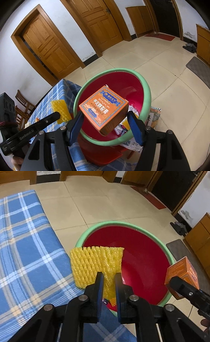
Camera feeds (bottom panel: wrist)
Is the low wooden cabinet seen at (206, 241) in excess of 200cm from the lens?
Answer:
No.
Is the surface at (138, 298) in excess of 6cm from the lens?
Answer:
Yes.
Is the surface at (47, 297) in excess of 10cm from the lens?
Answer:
Yes.
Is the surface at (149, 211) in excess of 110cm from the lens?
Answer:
Yes.
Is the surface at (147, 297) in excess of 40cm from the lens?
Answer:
No.
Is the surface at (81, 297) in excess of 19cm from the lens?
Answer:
No.
